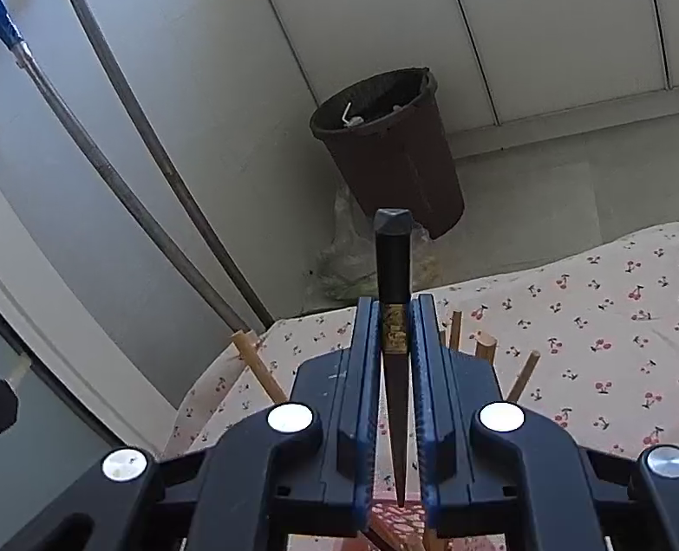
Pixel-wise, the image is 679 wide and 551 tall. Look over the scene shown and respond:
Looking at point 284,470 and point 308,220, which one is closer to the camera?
point 284,470

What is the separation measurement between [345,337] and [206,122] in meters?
0.515

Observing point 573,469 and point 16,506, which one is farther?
point 16,506

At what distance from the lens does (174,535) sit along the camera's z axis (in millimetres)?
72

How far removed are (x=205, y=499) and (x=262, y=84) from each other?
1072mm

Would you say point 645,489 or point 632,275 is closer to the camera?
point 645,489

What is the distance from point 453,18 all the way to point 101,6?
700 millimetres

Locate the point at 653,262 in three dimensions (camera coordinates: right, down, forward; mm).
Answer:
(299, -3, 451)

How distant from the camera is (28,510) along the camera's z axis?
410 millimetres

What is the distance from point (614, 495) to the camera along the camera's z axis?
0.223ft

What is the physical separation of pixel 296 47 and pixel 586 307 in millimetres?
948

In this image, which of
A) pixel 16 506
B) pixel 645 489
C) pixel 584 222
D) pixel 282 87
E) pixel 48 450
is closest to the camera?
pixel 645 489

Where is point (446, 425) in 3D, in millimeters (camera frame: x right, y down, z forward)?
(16, 24, 82)

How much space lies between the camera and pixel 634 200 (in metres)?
0.902

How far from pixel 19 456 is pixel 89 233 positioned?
0.323m

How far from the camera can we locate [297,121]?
114.9 cm

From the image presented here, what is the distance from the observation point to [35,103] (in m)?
0.570

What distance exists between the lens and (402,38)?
106.2cm

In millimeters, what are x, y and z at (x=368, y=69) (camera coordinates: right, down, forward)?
(62, -461, 1139)

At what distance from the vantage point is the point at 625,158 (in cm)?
99.8

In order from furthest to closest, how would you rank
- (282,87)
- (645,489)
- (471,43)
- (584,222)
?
(282,87), (471,43), (584,222), (645,489)

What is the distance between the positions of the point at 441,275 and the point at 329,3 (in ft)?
2.065

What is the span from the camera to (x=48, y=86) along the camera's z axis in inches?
20.88
